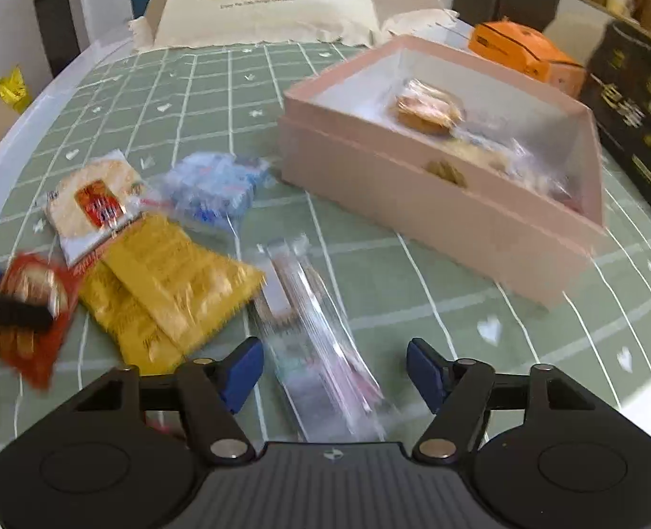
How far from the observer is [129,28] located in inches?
24.06

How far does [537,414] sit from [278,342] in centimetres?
12.4

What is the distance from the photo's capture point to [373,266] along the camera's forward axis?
0.197 meters

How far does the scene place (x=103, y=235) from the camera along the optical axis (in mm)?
188

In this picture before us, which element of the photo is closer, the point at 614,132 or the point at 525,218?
the point at 525,218

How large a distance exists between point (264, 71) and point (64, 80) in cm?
39.2

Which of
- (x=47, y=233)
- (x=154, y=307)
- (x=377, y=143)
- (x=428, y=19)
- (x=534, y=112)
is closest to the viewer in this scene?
(x=154, y=307)

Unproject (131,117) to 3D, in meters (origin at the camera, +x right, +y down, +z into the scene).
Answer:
(-0.202, -0.152, 0.304)

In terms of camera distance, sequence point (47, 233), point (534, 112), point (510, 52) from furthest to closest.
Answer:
point (510, 52), point (534, 112), point (47, 233)

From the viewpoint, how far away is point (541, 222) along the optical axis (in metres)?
0.149

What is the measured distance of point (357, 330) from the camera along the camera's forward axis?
0.172 metres

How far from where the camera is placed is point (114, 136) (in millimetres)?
282

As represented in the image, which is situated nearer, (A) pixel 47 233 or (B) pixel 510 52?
(A) pixel 47 233

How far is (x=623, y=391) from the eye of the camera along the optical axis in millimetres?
144

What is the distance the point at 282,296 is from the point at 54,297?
0.422 feet

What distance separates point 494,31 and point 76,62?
736mm

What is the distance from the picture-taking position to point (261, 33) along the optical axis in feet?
1.419

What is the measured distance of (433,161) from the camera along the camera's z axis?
165mm

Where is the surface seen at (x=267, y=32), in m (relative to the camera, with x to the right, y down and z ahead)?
(-0.087, -0.339, 0.432)

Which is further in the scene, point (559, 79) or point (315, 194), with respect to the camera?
point (559, 79)

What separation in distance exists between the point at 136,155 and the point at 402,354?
0.847 feet

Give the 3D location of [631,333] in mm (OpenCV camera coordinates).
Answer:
(203, 47, 167)

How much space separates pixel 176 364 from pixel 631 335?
0.271 meters
